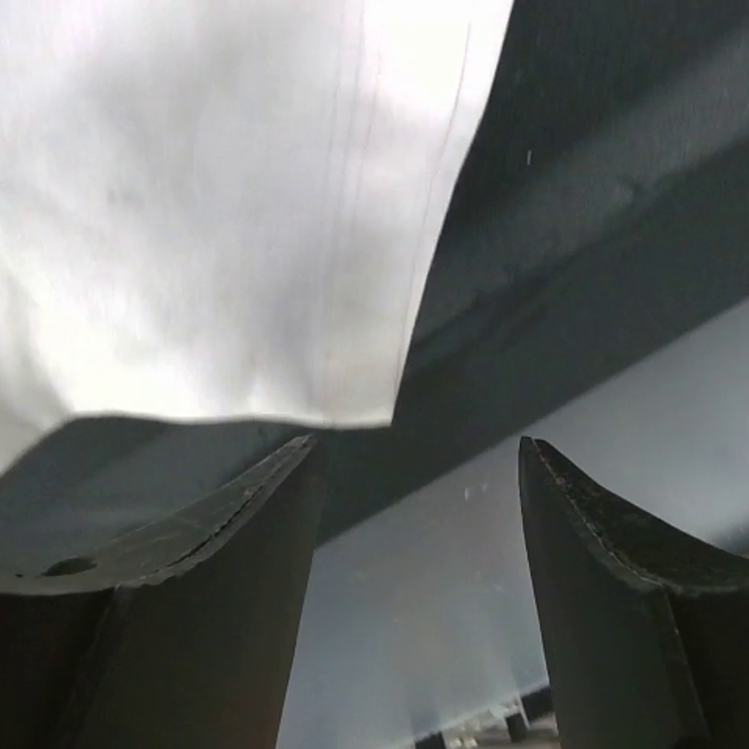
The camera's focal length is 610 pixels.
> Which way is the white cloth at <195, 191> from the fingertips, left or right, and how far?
Left: 38 mm.
